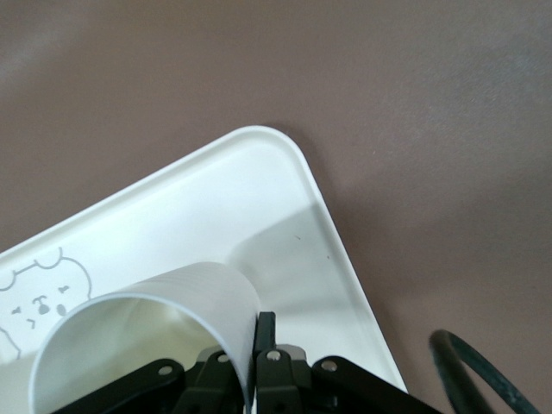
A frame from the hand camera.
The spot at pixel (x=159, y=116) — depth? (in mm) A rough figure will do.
228mm
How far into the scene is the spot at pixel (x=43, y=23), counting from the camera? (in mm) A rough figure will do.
242mm
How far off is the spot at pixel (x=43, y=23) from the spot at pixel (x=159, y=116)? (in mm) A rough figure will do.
116mm
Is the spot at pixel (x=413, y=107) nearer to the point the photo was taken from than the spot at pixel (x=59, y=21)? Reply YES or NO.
YES
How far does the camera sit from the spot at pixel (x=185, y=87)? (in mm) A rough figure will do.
222mm
